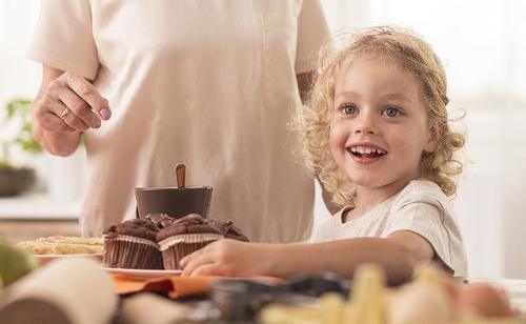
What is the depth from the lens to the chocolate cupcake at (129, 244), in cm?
115.5
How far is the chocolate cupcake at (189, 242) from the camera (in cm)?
112.9
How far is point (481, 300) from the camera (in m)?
0.714
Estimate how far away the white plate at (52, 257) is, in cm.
113.2
